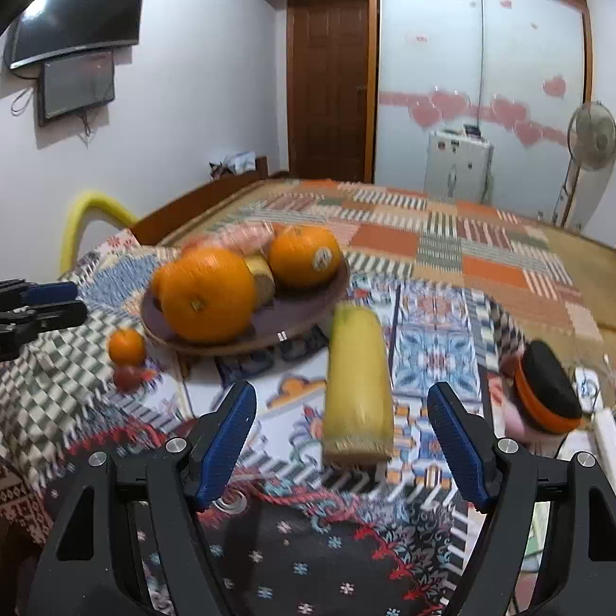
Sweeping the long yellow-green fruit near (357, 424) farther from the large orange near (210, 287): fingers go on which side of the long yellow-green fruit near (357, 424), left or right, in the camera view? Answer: left
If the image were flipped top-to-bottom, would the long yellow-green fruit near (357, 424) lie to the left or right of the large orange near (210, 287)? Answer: right
